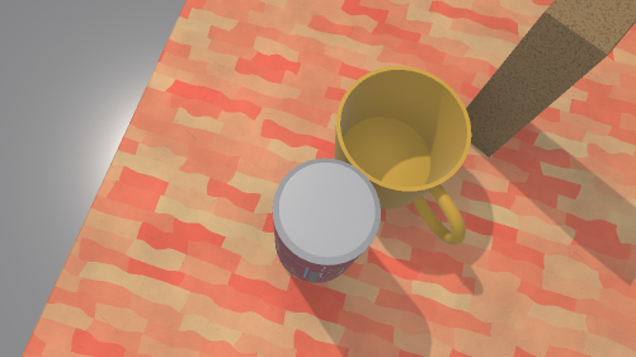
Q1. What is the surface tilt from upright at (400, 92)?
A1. 4 deg.

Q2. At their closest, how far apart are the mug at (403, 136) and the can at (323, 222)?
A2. 0.4 inches.

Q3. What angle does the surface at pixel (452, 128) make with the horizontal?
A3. 86 deg.

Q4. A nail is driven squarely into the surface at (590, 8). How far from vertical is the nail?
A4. 0 deg.

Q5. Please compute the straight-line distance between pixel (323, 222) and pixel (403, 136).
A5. 6.9 inches.

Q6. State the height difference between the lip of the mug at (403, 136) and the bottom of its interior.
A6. 3.1 inches.

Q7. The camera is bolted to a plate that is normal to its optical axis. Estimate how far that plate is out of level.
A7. 17 deg.

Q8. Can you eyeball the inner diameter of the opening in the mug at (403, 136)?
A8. 3.6 inches.

